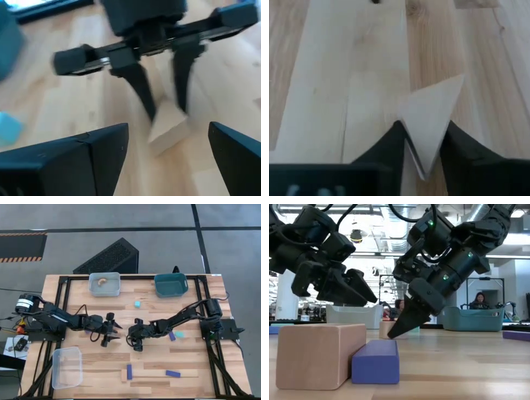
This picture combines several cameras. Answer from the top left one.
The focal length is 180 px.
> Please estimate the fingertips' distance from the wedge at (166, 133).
The gap from the gripper tips to the wedge at (166, 133) is around 5.6 cm.
